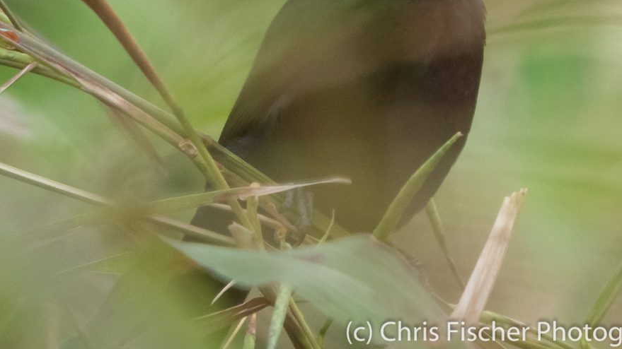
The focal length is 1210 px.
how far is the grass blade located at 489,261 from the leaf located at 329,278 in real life 4.7cm
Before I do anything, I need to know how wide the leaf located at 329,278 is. 1.3cm
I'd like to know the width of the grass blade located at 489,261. 0.5cm
